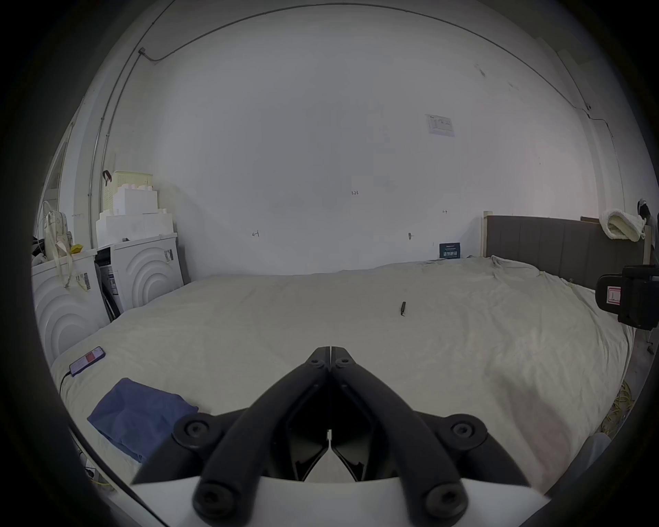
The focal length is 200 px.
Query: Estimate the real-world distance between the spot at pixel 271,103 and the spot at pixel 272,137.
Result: 28.3 cm
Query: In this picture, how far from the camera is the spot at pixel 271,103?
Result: 99.1 cm
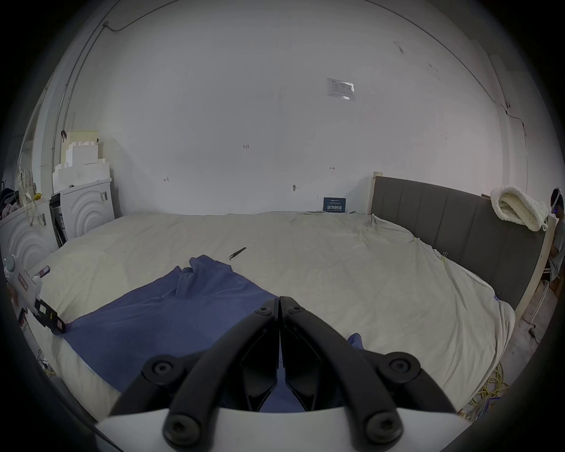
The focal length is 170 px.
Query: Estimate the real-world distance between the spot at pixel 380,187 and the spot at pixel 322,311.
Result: 98.4 cm
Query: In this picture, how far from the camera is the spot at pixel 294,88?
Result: 91.3 cm
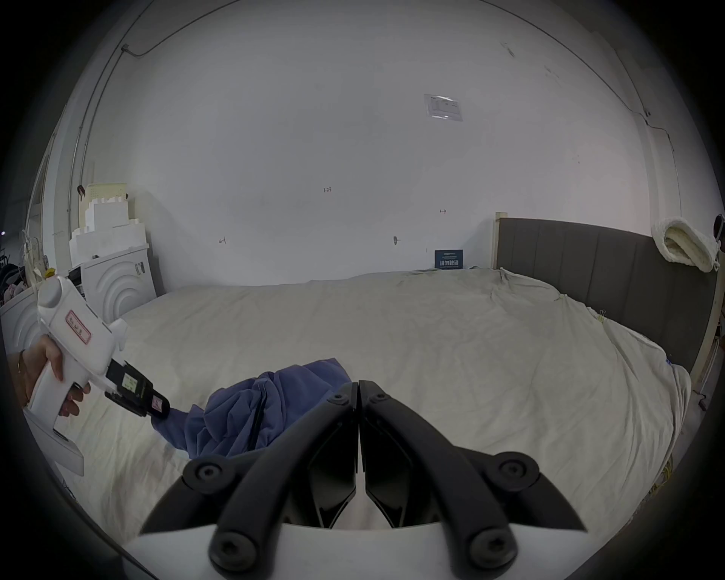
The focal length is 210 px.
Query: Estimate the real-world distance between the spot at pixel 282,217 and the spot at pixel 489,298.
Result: 102.8 cm
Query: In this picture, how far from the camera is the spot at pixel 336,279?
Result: 114.5 cm
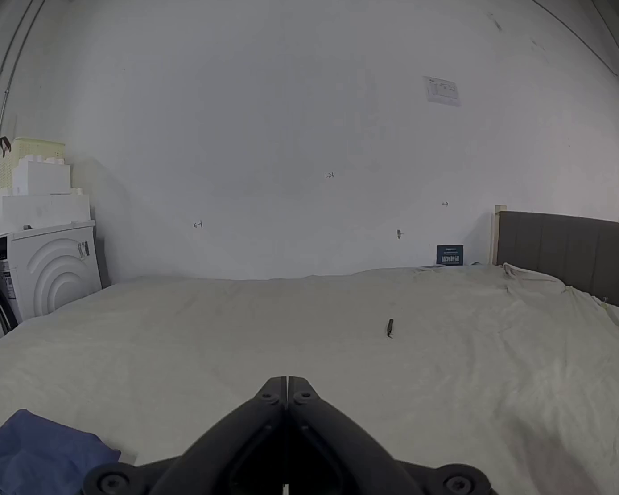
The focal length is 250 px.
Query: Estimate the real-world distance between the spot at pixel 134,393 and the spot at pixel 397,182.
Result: 126.5 cm
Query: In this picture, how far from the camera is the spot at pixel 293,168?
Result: 114.5 cm
